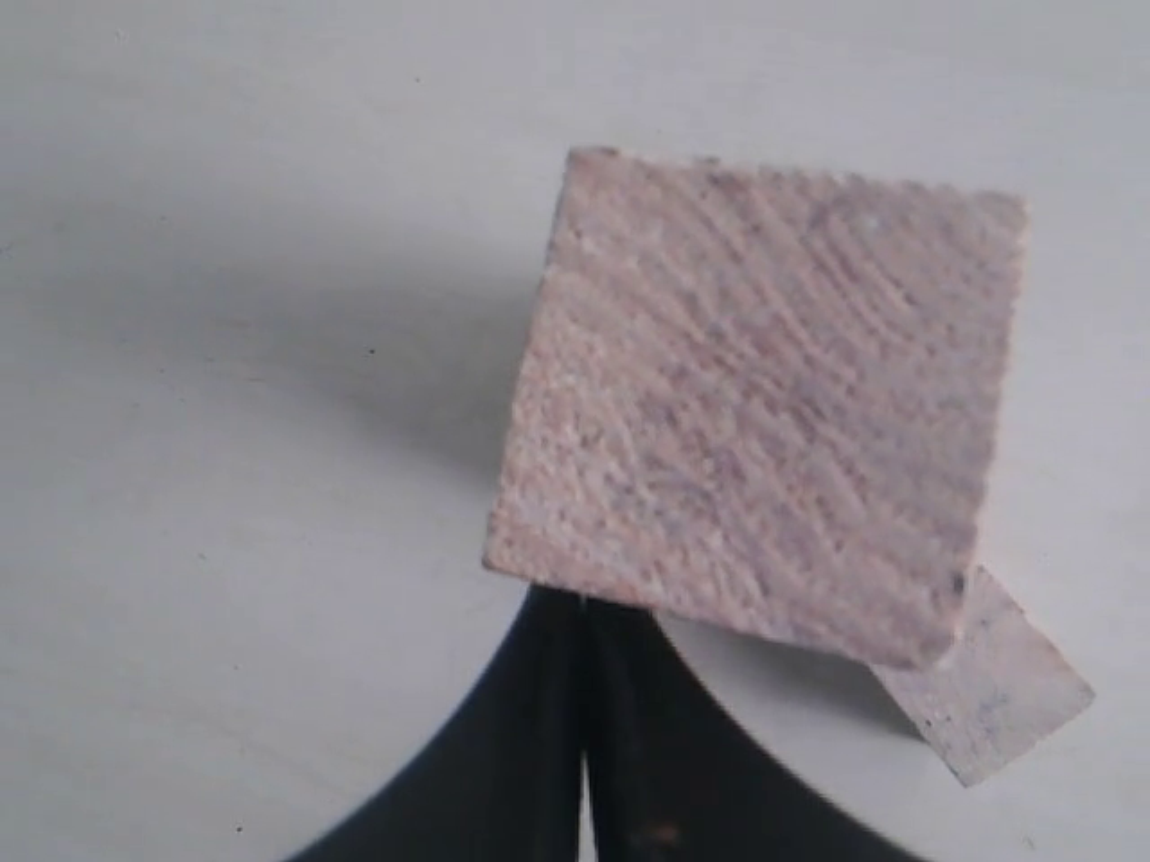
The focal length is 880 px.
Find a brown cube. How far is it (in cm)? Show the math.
Location: (757, 408)
Opposite edges: (528, 346), (992, 440)
Apparent size = √((992 − 528)² + (440 − 346)²) = 473 px
Real size ≈ 4.9 cm
Depth = focal length × real size ÷ apparent size = 880 × 4.9 ÷ 473 = 9.1 cm
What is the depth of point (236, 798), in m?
0.307
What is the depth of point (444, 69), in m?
0.320
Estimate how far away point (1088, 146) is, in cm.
26.7
